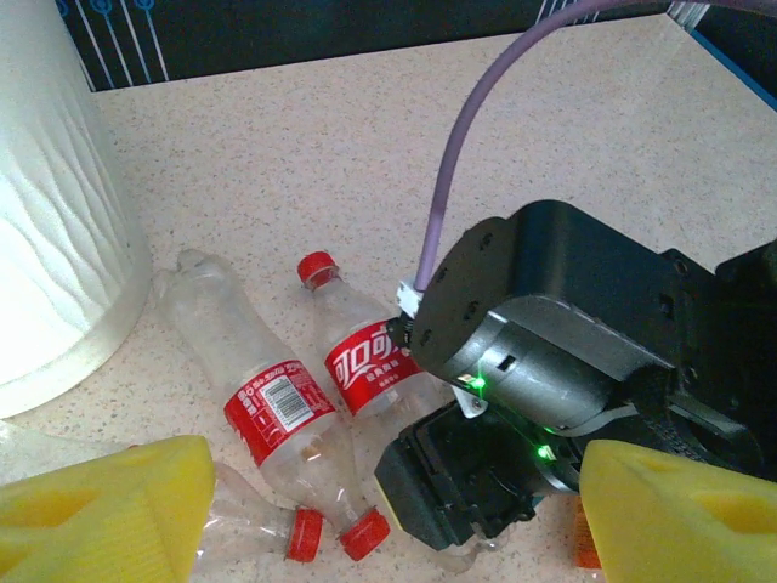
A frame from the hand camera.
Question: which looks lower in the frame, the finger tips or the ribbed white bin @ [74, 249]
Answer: The finger tips are lower in the frame.

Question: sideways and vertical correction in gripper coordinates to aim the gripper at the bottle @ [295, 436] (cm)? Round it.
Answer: Move 6 centimeters left and 14 centimeters down.

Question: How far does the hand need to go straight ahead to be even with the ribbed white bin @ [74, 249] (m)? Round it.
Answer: 0.17 meters from the fingertips.

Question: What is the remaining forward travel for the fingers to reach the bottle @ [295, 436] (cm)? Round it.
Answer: About 15 centimeters along the axis.

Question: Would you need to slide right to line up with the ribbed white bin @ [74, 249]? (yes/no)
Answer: no

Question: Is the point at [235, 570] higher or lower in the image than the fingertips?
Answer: In the image, the point at [235, 570] appears lower than the fingertips.

